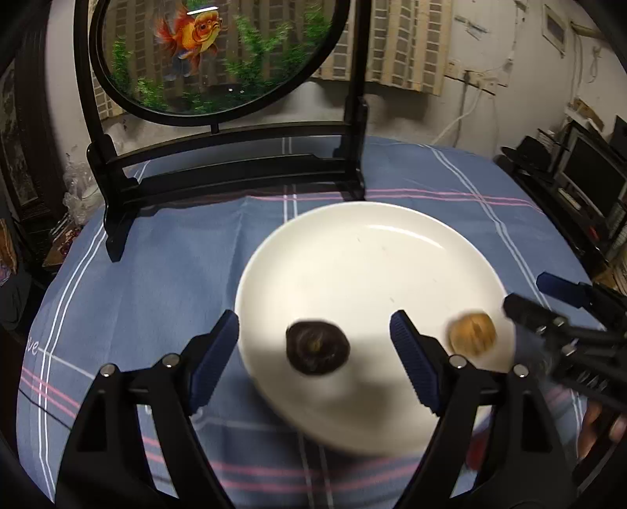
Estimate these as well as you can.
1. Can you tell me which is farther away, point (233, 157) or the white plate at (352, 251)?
Point (233, 157).
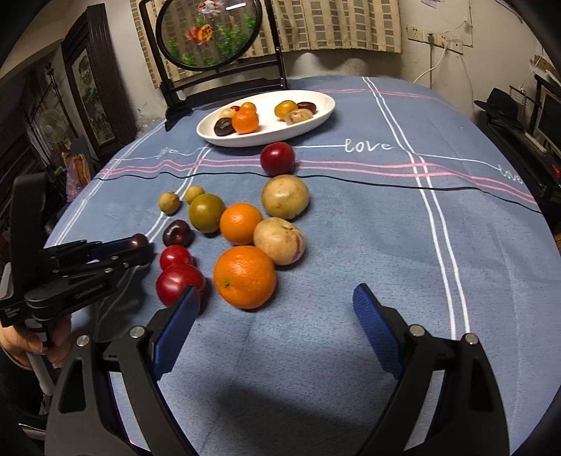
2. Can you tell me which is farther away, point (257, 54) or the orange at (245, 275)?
Point (257, 54).
